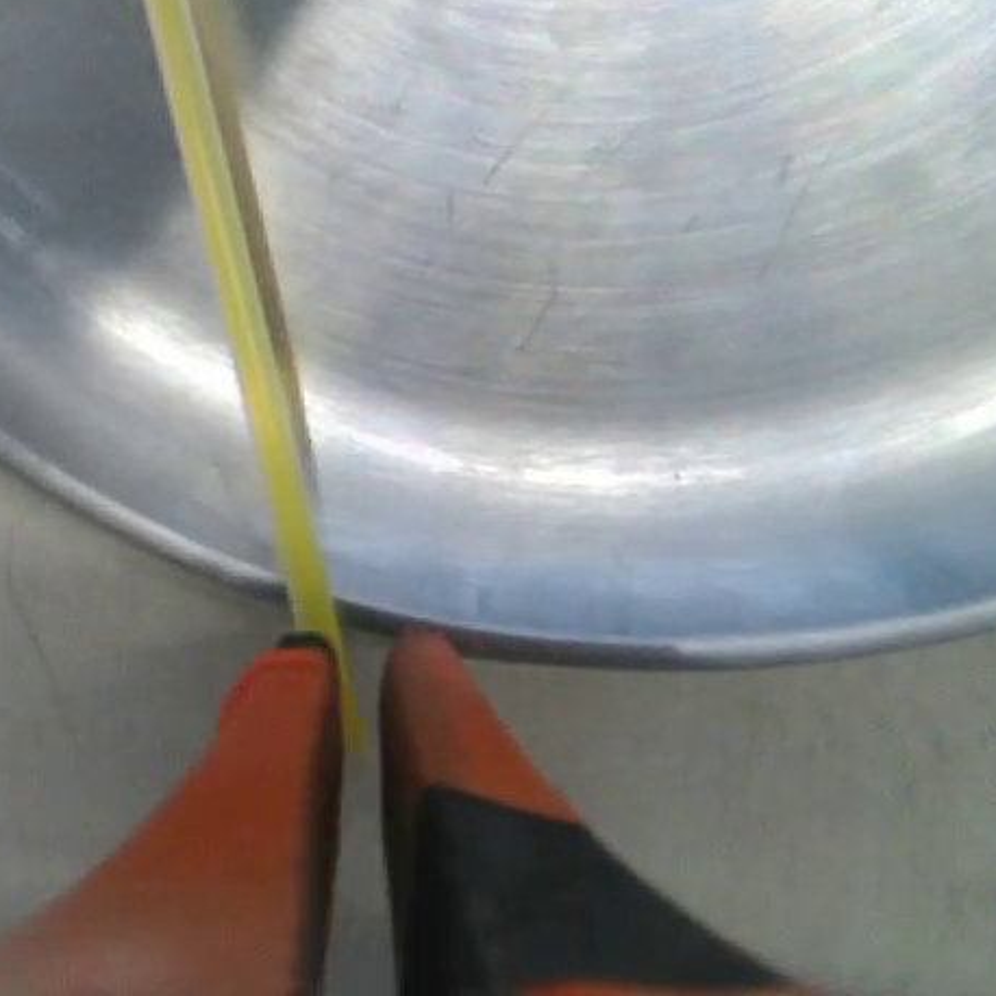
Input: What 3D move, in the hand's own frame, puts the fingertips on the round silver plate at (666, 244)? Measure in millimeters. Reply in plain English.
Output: Travel 36 mm to the right, 47 mm up and 27 mm forward.
